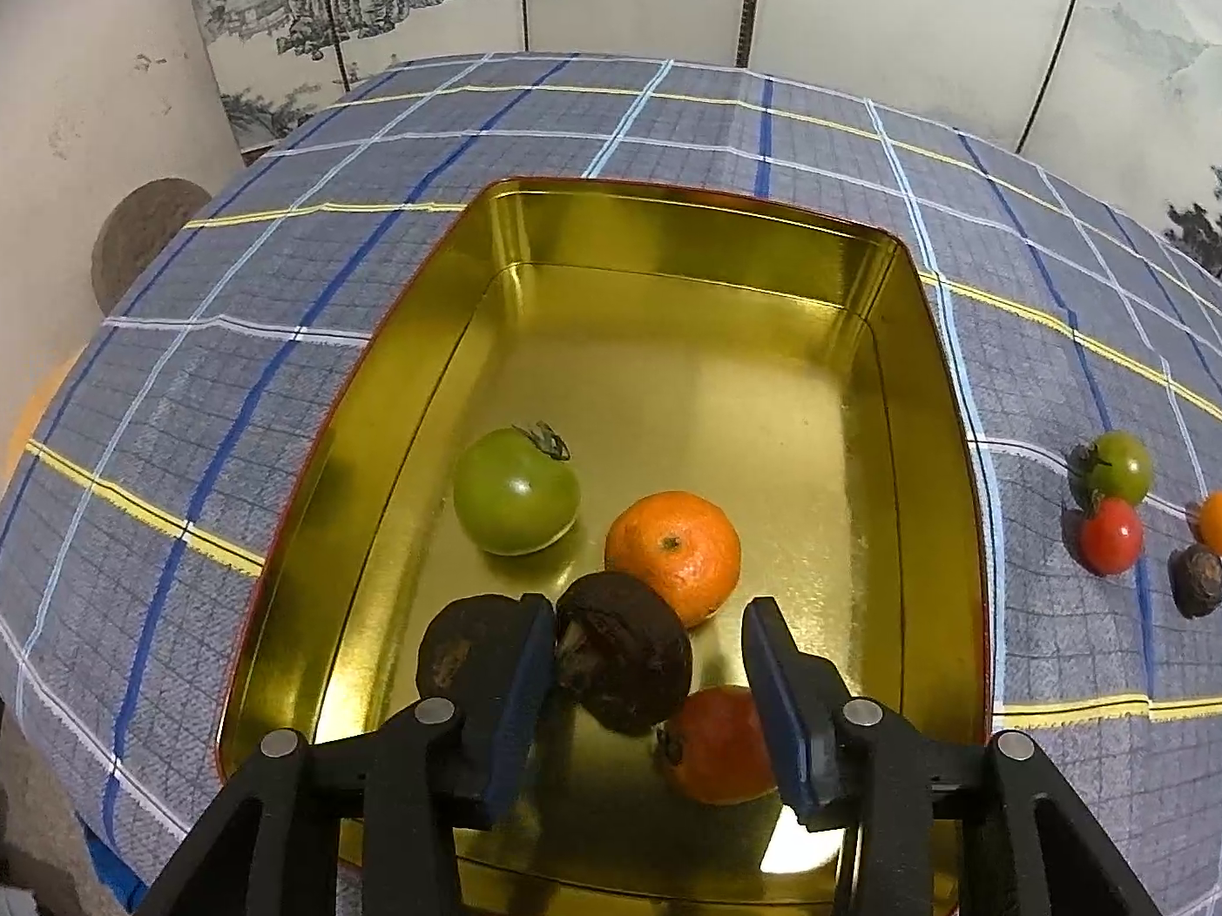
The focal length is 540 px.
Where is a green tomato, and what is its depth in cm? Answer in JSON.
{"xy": [517, 490], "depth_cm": 14.2}
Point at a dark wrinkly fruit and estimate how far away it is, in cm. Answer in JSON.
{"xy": [624, 651], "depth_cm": 11.6}
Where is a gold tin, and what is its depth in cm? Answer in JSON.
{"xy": [931, 368], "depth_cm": 15.7}
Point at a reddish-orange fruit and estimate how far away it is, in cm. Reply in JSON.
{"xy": [718, 747], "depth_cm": 11.2}
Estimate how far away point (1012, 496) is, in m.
0.177
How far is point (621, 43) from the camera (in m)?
0.735
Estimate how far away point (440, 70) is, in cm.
43.0
